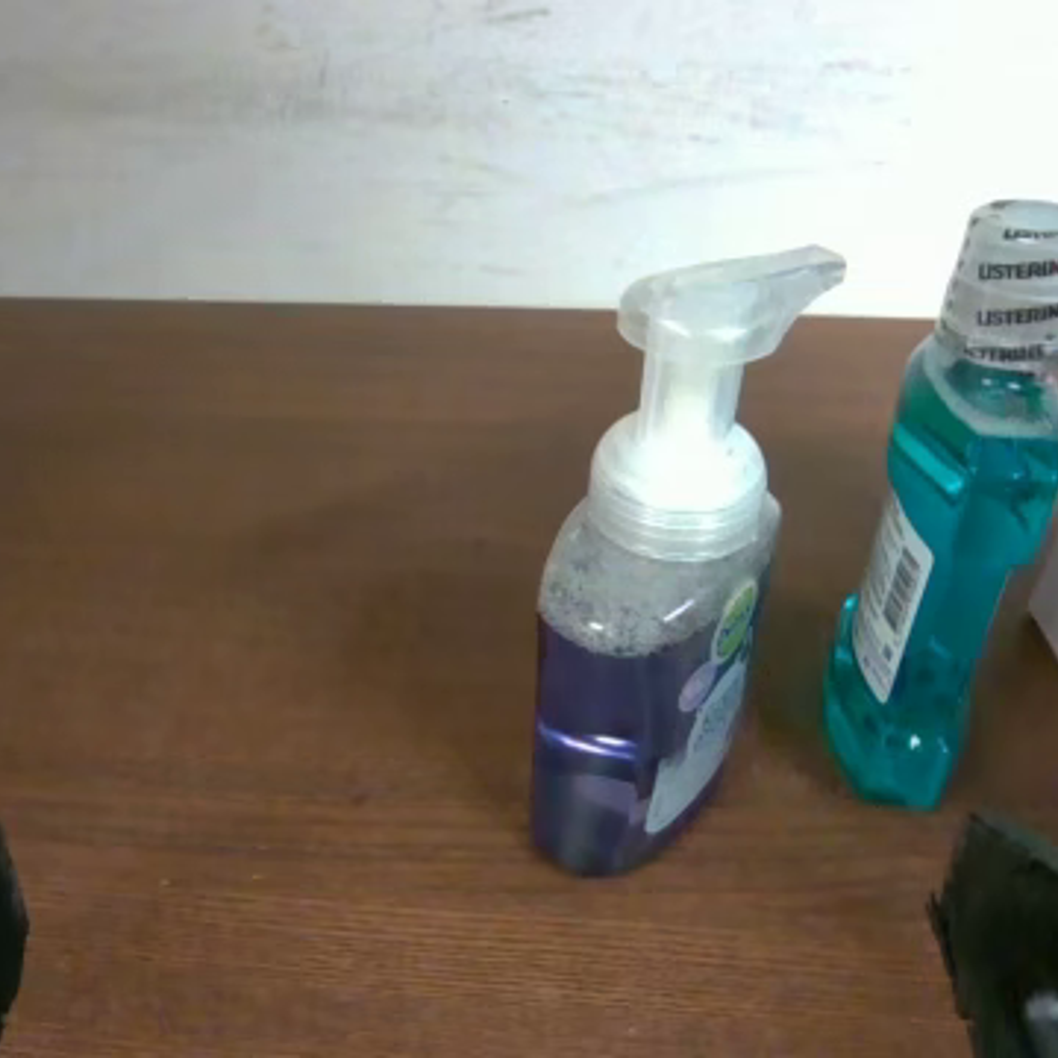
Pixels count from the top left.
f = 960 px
**Estimate the physical length of the teal bottle from the picture. Report lengths in cm. Just the number.**
17.2

